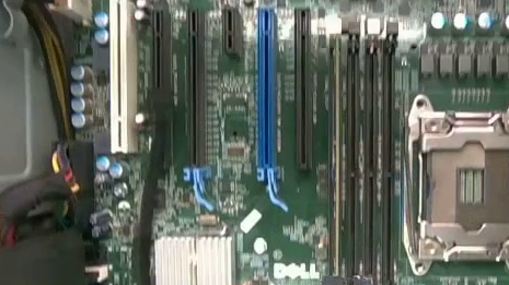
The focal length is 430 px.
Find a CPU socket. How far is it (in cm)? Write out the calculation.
Location: (471, 175)
Edges: (471, 113), (471, 260)
Apparent size = 260 − 113 = 147 px
Physical size ≈ 8.4 cm
Distance = focal length × physical size / apparent size = 430 × 8.4 / 147 = 24.6 cm
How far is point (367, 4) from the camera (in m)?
0.25
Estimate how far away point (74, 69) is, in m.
0.25
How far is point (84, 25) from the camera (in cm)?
25.2
